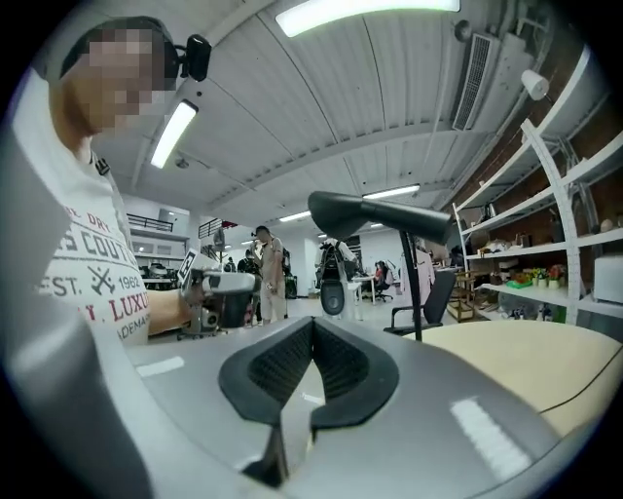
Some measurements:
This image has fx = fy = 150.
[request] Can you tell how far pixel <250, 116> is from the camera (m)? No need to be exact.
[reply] It's 1.3 m away.
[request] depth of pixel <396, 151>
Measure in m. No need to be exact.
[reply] That's 2.1 m.
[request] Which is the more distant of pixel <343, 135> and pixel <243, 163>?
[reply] The farther one is pixel <243, 163>.
